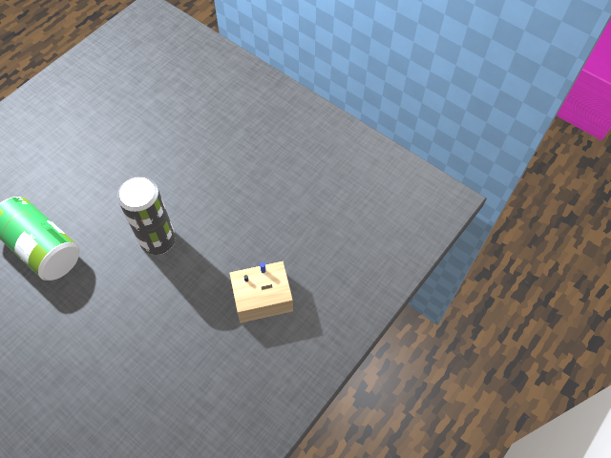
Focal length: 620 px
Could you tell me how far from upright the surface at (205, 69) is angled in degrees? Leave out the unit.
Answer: 90
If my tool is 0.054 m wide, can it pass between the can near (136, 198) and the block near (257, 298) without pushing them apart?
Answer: Yes
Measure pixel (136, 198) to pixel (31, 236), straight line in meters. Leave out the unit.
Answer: 0.173
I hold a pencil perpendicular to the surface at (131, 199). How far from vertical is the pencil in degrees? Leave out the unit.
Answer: 0
